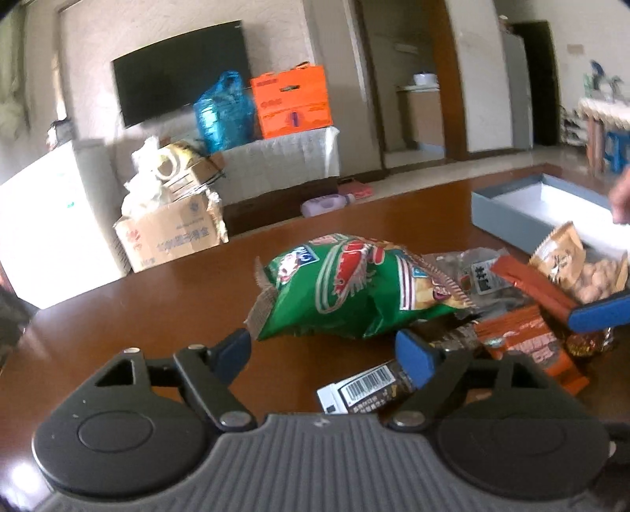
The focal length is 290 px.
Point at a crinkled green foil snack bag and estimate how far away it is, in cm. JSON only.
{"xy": [351, 286], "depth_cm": 16.9}
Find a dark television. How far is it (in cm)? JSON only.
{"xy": [162, 77], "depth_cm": 138.5}
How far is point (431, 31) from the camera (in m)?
1.979
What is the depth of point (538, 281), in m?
0.169
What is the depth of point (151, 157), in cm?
112.0
